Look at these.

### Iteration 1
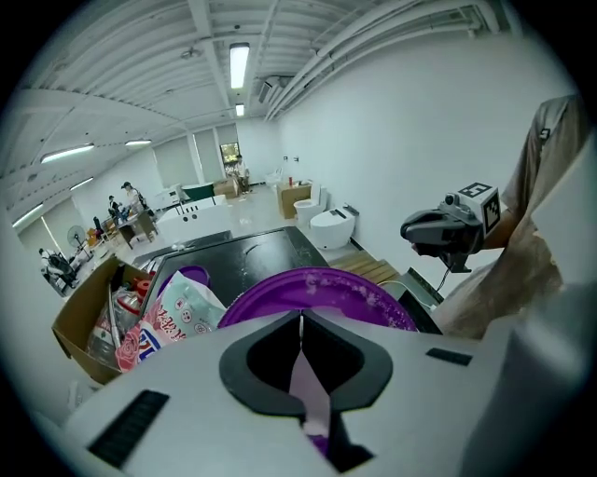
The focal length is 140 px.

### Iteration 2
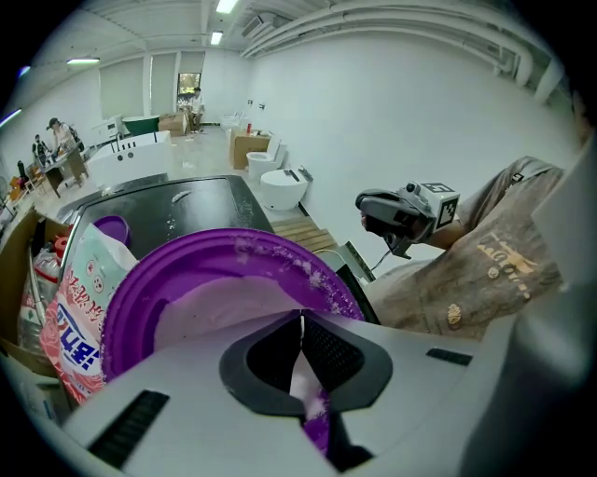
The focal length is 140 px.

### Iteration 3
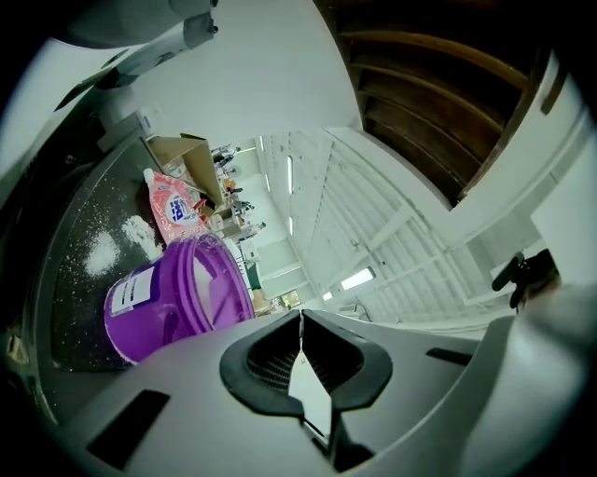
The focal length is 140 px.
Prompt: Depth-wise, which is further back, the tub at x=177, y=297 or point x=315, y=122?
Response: Point x=315, y=122, I'd say.

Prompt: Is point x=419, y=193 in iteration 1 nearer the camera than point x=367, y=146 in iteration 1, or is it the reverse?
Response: Point x=419, y=193 in iteration 1, it seems.

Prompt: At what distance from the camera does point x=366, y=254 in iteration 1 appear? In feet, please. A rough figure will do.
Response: It's roughly 6ft from the lens.

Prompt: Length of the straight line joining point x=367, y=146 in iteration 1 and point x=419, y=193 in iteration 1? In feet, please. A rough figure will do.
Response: It comes to 3ft.

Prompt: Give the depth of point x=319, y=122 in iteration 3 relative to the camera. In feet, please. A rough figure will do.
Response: Maybe 4ft.

